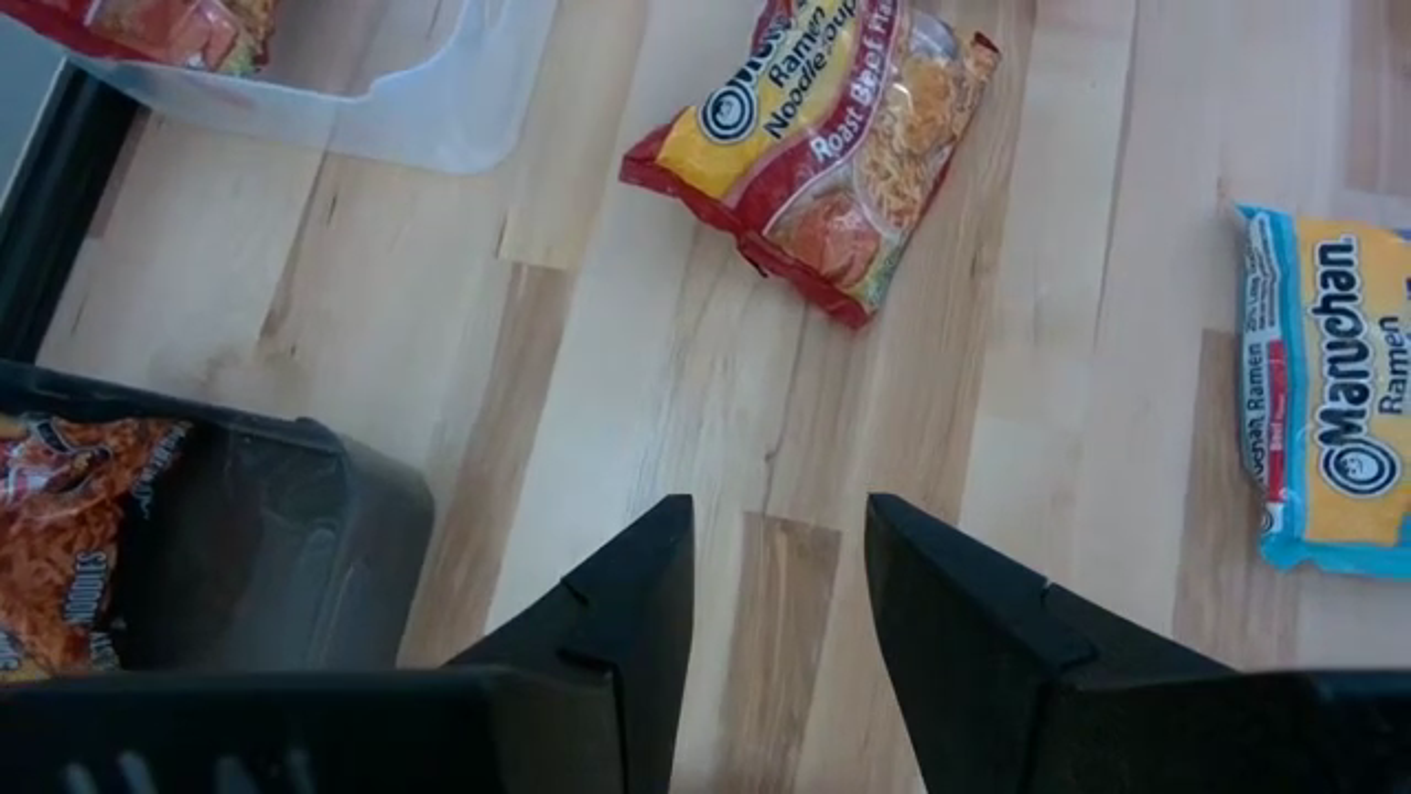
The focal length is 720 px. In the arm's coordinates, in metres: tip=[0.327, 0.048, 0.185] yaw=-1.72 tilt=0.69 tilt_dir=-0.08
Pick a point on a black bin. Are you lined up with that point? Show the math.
Black bin: at (199, 550)
Spot straight below the gripper: (766, 606)
Offset right in the image ≈ -0.232 m
Offset up in the image ≈ 0.021 m
Image right, in the arm's axes = (cos(yaw), sin(yaw)) = (cos(-1.72), sin(-1.72)) = (-0.149, -0.989)
Image up, in the arm's axes = (-sin(yaw), cos(yaw)) = (0.989, -0.149)
Move = offset right · image right + offset up · image up = -0.232 · (-0.149, -0.989) + 0.021 · (0.989, -0.149) = (0.055, 0.226) m
Goal = tip + move = (0.327, 0.048) + (0.055, 0.226) = (0.382, 0.274) m
Length of the move = √(0.055² + 0.226²) = 0.233 m
Lined up (within 0.02 m)? 0.233 ≥ 0.02, so no
